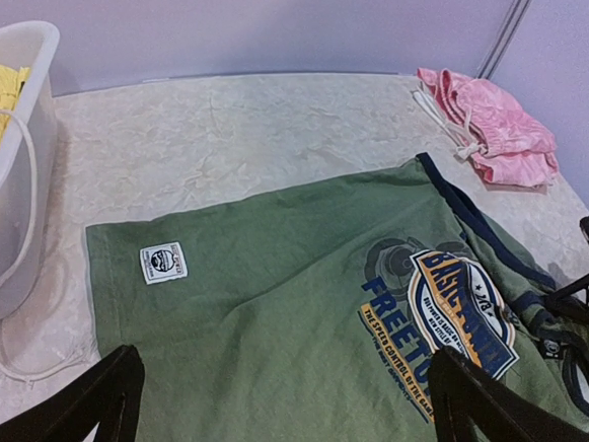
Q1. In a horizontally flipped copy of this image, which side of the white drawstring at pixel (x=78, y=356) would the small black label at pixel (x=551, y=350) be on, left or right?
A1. Left.

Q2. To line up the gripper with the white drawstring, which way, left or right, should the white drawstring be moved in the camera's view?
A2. Right.

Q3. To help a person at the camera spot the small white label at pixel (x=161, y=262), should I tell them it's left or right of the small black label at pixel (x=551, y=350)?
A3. Left.

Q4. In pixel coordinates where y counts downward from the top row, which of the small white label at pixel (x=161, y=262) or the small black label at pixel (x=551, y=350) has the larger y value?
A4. The small black label.

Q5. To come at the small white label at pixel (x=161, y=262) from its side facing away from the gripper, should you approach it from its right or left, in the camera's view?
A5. Left.

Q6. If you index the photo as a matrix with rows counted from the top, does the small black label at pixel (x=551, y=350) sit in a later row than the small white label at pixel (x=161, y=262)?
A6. Yes.

